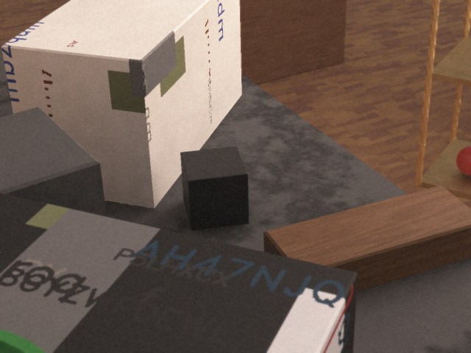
### What is the true 3D distance from pixel x=156, y=89 to the block located at x=215, y=187?
[A] 4.0 inches
[B] 0.5 inches
[C] 1.0 inches
[D] 2.0 inches
[D]

### What distance is the box located at x=131, y=83 from the camera at?
[A] 14.2 inches
[B] 9.1 inches
[A]

### How much distance separates the camera from the block located at x=215, y=187?
[A] 30.5 inches
[B] 136.6 inches
[C] 14.4 inches
[D] 64.5 inches
[C]

### Which is at a greater distance from the camera, pixel x=156, y=89 or pixel x=351, y=277?
[A] pixel x=156, y=89
[B] pixel x=351, y=277
[A]

### I need to know which of pixel x=429, y=214 and pixel x=248, y=52 is farther from the camera.
[A] pixel x=429, y=214
[B] pixel x=248, y=52
[B]

